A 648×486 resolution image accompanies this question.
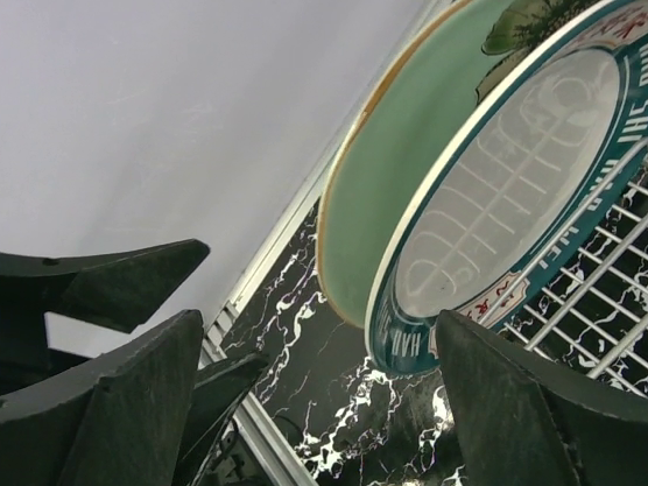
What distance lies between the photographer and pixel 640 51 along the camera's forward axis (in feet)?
0.694

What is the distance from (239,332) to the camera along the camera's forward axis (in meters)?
0.687

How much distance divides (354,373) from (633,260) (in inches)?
12.51

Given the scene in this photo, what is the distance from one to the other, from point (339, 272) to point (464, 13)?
114 millimetres

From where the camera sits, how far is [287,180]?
0.739 meters

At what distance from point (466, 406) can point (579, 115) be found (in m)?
0.187

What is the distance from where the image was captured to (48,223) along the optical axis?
1.800 ft

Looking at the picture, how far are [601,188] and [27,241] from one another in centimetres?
59.2

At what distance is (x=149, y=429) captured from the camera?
10.3 cm

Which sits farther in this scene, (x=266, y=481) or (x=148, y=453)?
(x=266, y=481)

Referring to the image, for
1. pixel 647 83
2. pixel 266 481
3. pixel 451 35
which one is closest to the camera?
pixel 451 35

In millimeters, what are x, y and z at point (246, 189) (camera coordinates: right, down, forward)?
(-118, -81, 700)

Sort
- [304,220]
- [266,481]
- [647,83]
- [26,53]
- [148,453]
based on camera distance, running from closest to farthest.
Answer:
1. [148,453]
2. [647,83]
3. [26,53]
4. [266,481]
5. [304,220]

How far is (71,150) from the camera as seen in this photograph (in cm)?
52.2

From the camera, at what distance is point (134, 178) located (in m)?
0.584

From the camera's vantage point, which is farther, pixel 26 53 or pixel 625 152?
pixel 26 53

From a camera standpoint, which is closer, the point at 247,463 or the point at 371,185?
the point at 371,185

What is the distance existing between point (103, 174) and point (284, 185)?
27.8 cm

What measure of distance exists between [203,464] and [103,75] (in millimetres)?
451

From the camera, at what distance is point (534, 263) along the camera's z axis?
0.286 m

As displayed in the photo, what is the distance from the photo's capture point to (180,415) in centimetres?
12.3

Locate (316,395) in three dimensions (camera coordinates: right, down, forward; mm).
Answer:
(-10, 195, 576)

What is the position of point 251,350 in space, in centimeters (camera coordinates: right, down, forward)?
(-10.7, 15.7, 66.2)
